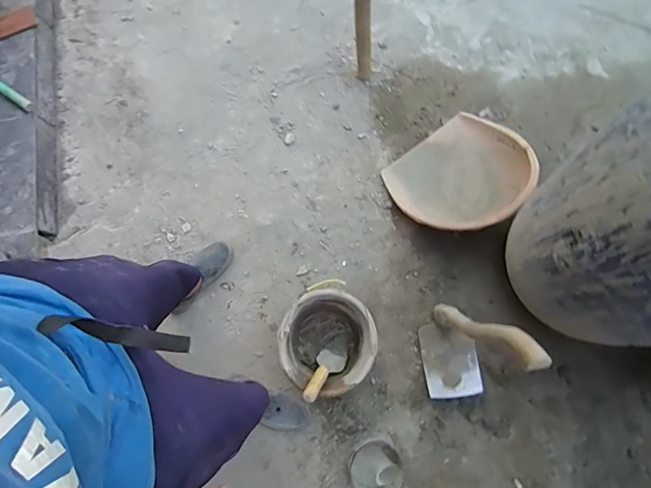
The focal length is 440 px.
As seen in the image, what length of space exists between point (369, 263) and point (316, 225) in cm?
22.4

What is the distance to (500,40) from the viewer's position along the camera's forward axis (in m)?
1.651

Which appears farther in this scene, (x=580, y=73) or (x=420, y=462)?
(x=580, y=73)

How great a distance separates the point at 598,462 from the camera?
1.393 m

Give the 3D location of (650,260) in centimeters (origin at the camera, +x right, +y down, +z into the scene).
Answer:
(52.5, 2.6, 70.4)

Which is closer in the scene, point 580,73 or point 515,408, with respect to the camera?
point 515,408

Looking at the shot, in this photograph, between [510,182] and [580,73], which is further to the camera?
[580,73]

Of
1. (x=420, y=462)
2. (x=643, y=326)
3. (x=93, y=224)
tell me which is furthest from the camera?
(x=93, y=224)

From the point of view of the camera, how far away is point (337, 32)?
1655 mm

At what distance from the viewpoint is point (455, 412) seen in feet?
4.484

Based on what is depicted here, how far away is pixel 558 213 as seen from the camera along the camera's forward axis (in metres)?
0.947

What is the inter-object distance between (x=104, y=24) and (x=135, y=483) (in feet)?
5.601

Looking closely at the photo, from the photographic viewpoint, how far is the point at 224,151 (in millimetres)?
1554

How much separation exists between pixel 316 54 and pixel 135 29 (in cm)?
69.6

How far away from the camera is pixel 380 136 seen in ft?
5.232

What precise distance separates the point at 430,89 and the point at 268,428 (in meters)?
1.311

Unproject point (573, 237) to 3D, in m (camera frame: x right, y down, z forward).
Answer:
(0.503, -0.014, 0.884)

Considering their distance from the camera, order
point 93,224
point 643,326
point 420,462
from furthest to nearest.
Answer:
1. point 93,224
2. point 420,462
3. point 643,326

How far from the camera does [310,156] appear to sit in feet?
5.145

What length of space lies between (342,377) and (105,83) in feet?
4.444

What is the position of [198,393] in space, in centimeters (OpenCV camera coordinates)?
(-20.1, 23.8, 69.0)

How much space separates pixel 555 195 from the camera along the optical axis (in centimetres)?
95.9

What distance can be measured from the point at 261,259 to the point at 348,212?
0.340m
